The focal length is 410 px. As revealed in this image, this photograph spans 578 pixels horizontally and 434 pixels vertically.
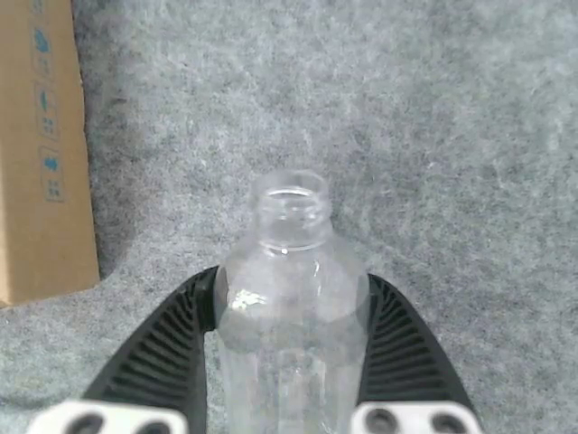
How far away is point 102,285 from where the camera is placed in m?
0.183

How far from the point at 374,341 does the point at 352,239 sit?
0.269ft

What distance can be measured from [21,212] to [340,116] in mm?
128

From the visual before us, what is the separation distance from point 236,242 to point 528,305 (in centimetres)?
13.0

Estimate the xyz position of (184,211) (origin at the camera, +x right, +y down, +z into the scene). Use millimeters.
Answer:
(-51, -3, 184)

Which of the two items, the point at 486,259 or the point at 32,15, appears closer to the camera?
the point at 32,15

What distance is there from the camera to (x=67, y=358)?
181 mm

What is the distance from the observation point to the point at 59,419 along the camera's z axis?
71 mm

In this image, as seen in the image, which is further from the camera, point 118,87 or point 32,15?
point 118,87

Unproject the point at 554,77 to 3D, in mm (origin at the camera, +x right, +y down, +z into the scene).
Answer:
(115, -63, 183)

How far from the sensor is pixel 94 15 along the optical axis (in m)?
0.192

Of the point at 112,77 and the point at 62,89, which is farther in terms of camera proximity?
the point at 112,77

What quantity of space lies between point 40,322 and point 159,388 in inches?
5.15

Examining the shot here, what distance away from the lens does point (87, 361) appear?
180 mm

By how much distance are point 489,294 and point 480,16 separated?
12.5 centimetres

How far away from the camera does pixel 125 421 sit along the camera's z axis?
73 mm

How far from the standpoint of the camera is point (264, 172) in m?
0.184

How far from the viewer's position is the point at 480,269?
0.178 meters

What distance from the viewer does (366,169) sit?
0.599ft

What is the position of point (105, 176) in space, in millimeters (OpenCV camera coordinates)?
(-88, -19, 186)

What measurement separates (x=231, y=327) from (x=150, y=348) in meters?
0.040
